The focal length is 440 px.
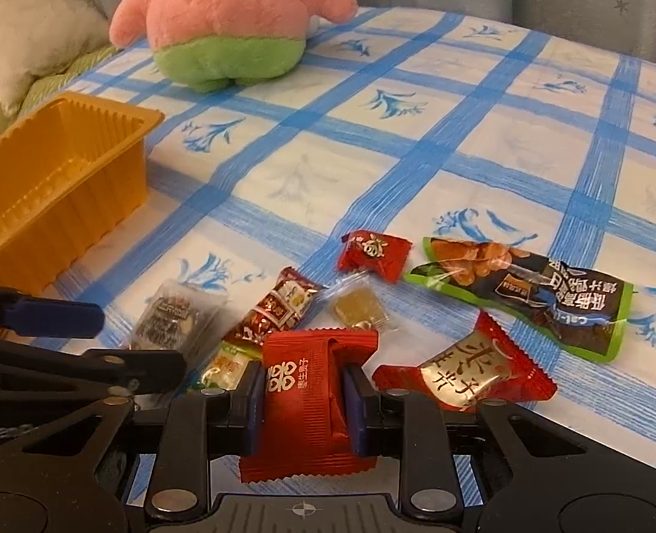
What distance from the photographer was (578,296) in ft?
0.600

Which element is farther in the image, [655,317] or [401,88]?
[401,88]

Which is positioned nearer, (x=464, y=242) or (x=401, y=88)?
(x=464, y=242)

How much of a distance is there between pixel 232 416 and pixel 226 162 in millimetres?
263

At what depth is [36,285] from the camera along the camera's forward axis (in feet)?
0.856

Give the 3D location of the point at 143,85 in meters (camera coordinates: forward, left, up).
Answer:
(0.485, 0.228, 0.227)

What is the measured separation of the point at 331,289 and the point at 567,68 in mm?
353

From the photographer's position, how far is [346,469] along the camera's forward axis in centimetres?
11.8

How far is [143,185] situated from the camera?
30.6 cm

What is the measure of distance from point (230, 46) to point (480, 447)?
0.382 metres

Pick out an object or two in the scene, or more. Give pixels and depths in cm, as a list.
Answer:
- tablecloth (423,166): 28.7 cm
- red packet (311,408): 12.4 cm

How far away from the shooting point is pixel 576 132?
29.2 cm

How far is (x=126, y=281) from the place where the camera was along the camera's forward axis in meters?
0.262

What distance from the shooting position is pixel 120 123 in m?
0.301

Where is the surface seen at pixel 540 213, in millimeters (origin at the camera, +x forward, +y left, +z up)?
(241, -127, 32)

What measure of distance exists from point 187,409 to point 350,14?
0.411m

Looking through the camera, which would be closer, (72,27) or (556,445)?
(556,445)

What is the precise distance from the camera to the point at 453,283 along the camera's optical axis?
20.5 centimetres
